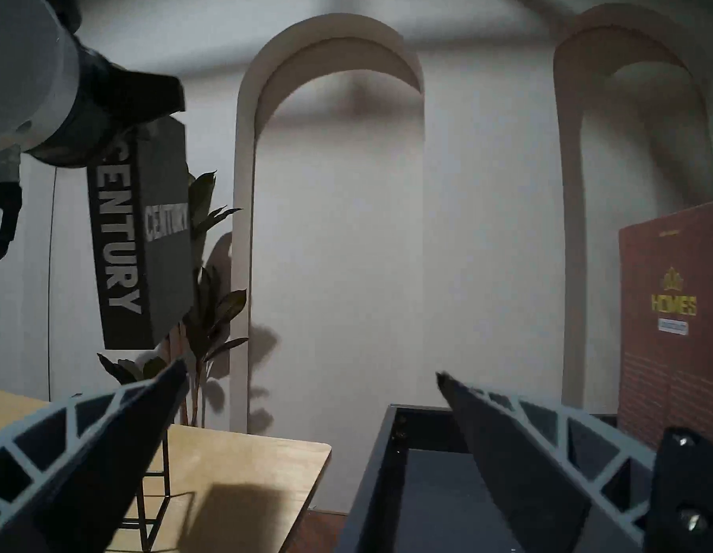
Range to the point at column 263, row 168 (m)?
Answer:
1.780 m
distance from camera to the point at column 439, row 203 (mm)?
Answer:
1470 mm
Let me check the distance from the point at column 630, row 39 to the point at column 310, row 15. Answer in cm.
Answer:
145.3 cm
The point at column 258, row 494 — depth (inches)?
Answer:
19.1 in
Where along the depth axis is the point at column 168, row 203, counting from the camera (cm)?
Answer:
35.2 cm
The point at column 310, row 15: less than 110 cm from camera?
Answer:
no
